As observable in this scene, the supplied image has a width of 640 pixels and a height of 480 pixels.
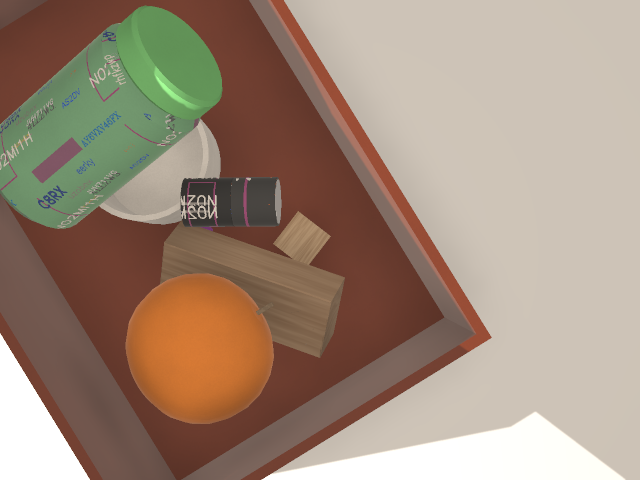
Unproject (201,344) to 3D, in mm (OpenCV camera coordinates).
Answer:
(-62, 54, 701)

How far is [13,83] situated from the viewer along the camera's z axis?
816mm

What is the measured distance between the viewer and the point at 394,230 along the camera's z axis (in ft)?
2.57

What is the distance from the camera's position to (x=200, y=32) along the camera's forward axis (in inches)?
32.13

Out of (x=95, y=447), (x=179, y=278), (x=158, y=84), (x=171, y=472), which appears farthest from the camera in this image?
(x=171, y=472)

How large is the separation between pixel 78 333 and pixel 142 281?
51mm

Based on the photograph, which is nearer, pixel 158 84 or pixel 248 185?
pixel 158 84

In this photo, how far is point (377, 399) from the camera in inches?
25.48

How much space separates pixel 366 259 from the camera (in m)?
0.81

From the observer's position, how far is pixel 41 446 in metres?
0.82

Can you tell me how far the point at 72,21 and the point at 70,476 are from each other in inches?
10.85

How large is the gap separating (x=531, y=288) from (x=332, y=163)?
5.61 inches

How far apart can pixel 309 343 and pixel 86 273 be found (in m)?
0.15

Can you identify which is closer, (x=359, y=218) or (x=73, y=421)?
(x=73, y=421)

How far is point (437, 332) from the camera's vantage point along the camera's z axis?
0.76 meters

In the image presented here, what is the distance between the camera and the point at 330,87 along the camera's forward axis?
2.128 ft

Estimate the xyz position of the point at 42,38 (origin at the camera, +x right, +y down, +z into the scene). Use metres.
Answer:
(-0.168, -0.122, 0.816)
